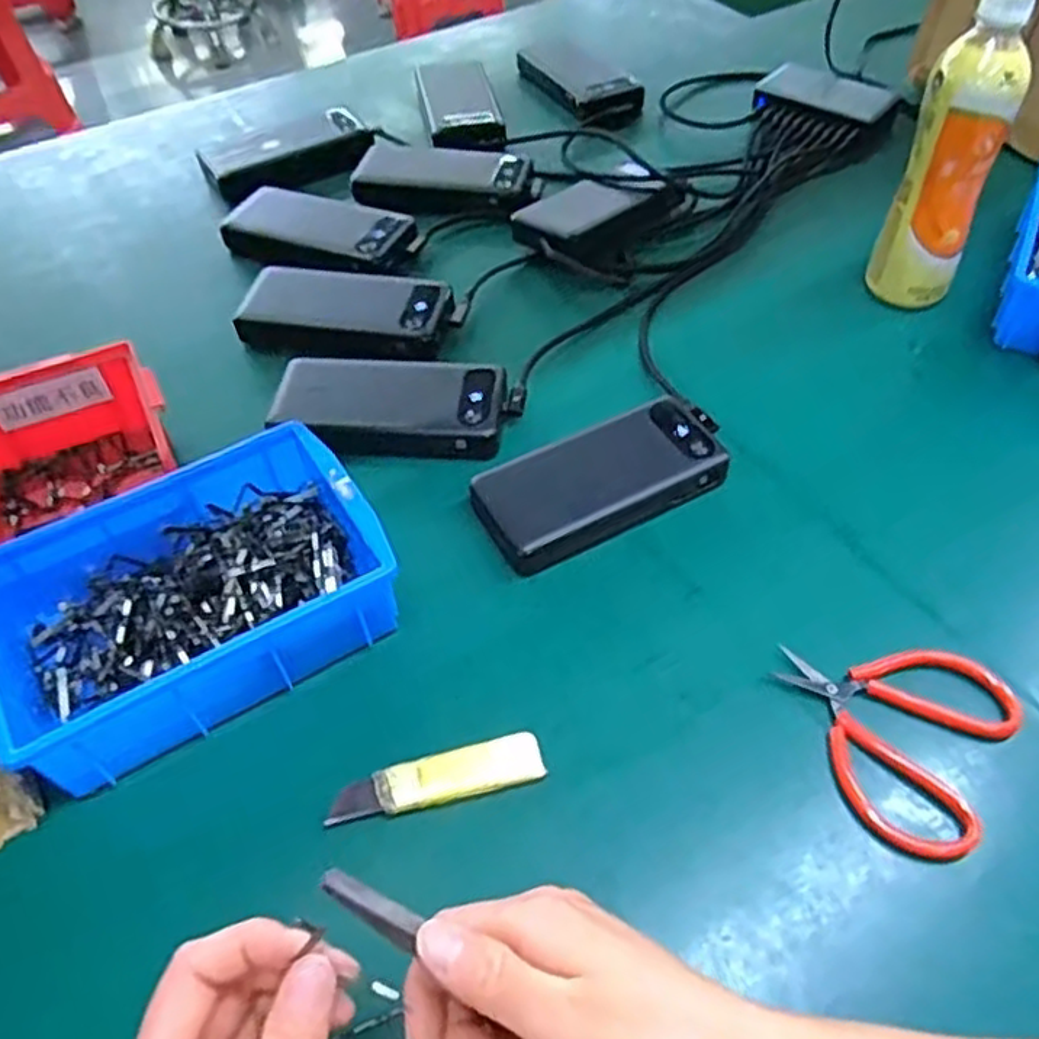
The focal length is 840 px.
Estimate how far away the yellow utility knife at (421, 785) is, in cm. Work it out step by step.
Edges: (331, 807), (541, 752)
Physical span across the view ~ 10.8 cm
Apparent span = sqrt((541 - 331)**2 + (807 - 752)**2) = 217 px
Depth = focal length * physical span / apparent span = 840 * 10.8 / 217 = 41.8 cm
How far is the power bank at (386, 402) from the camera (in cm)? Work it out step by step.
Edges: (272, 404), (504, 413)
Physical span across the view ~ 15.9 cm
Apparent span = sqrt((504 - 272)**2 + (413 - 404)**2) = 232 px
Depth = focal length * physical span / apparent span = 840 * 15.9 / 232 = 57.6 cm
